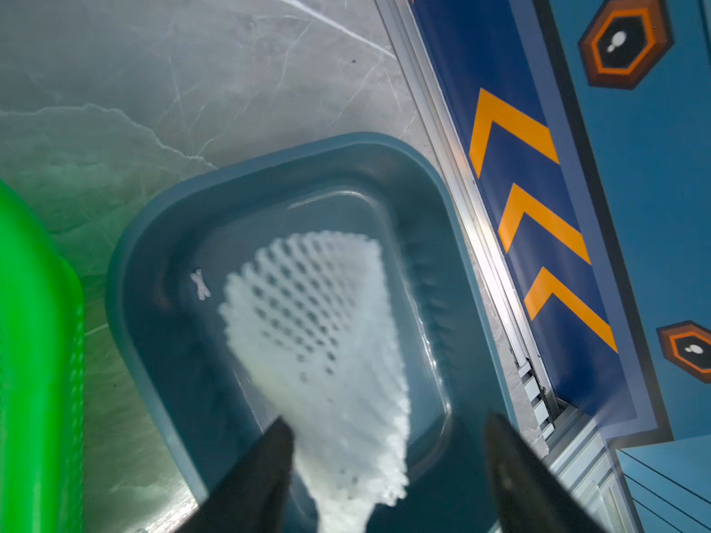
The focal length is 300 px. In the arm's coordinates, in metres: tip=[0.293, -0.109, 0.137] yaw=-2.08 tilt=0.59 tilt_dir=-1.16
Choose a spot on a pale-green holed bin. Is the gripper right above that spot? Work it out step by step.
Pale-green holed bin: pixel (40, 404)
Spot straight below the gripper: (326, 336)
Gap right in the picture ~ -0.096 m
Gap up in the picture ~ 0.013 m, ignoring height (the point only appears below the landing spot because of the viewpoint)
Picture right, in the arm's axes = (cos(yaw), sin(yaw)) = (cos(-2.08), sin(-2.08)) = (-0.487, -0.873)
Picture up, in the arm's axes = (-sin(yaw), cos(yaw)) = (0.873, -0.487)
Move = gap right * picture right + gap up * picture up = -0.096 * (-0.487, -0.873) + 0.013 * (0.873, -0.487) = (0.058, 0.077) m
Goal = tip + move = (0.293, -0.109) + (0.058, 0.077) = (0.351, -0.032) m
Distance to move = sqrt(0.058**2 + 0.077**2) = 0.096 m
Lined up (within 0.02 m)? 0.096 >= 0.02, so no
